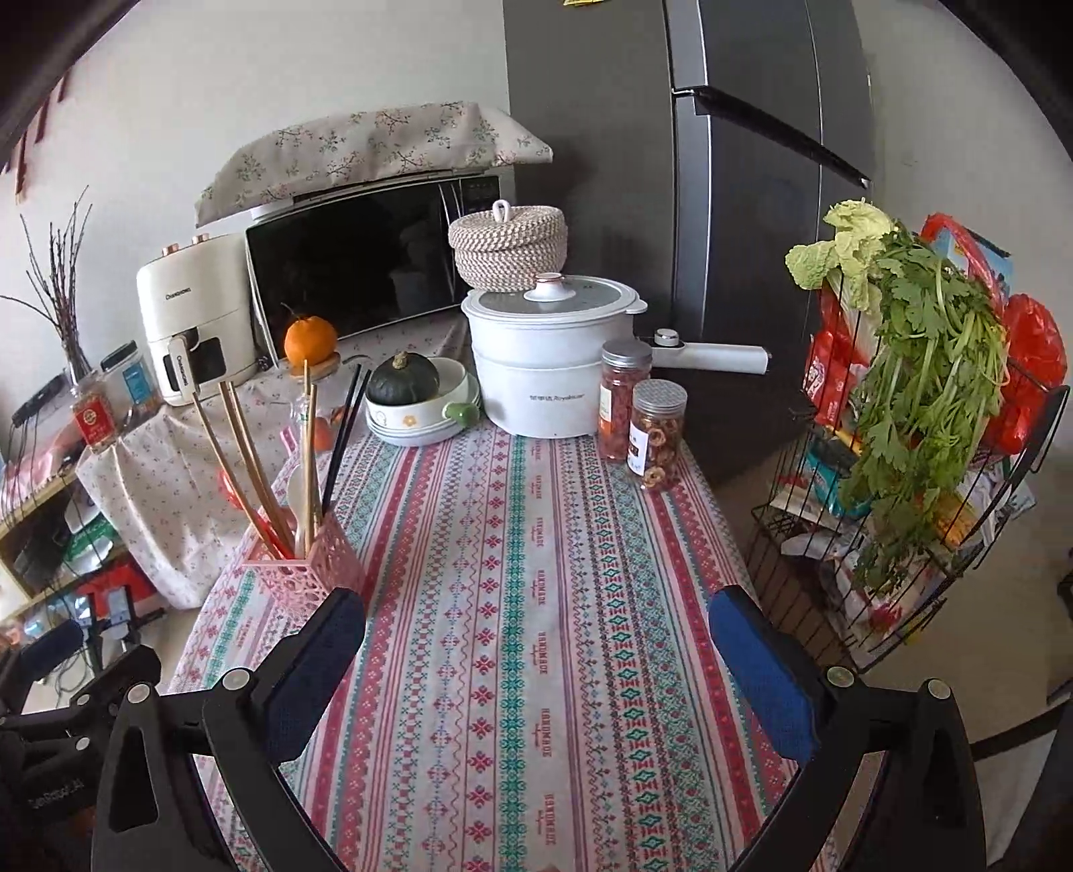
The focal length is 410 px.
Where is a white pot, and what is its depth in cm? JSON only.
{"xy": [538, 343], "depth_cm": 44.8}
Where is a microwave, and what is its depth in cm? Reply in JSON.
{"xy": [363, 258], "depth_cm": 56.8}
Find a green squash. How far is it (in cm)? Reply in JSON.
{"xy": [404, 379], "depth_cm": 51.9}
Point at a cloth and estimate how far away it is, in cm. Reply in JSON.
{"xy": [538, 703], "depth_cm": 28.1}
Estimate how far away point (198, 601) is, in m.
0.615
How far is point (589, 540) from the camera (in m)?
0.416
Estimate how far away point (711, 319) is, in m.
0.588
